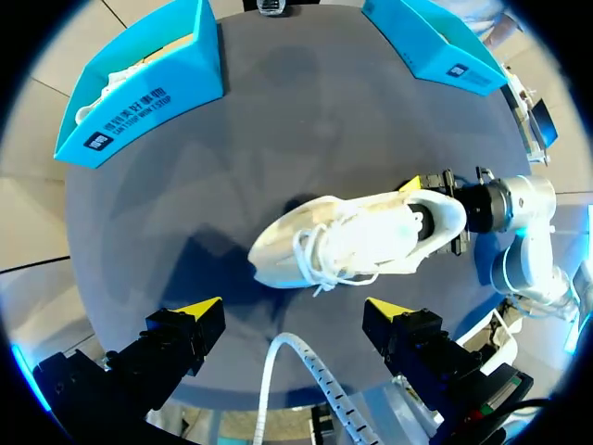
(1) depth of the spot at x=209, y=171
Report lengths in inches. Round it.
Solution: approximately 11 in
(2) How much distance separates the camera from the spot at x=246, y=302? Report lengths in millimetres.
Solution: approximately 286 mm
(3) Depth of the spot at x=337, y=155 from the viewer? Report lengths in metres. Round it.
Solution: approximately 0.28 m
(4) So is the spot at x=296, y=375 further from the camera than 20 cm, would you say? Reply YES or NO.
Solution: YES
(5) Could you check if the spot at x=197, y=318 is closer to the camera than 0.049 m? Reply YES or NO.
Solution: NO
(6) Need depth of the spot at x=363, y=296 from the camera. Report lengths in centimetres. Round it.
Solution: approximately 29 cm
